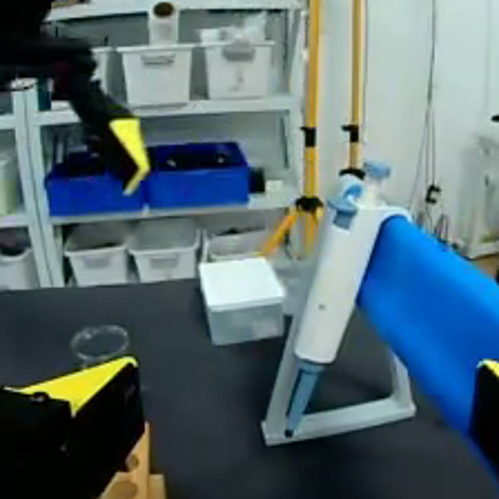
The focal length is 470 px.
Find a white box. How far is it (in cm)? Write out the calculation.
Position in the image: (243, 295)
Edges: (206, 305), (283, 294)
Span in the image = √((283 - 206)² + (305 - 294)²) = 78 px
Actual span ≈ 10.3 cm
Depth = focal length · actual span / span in the image = 470 · 10.3 / 78 = 62.1 cm
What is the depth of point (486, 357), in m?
0.19
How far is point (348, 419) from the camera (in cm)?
45.4
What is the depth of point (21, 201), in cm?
182.2
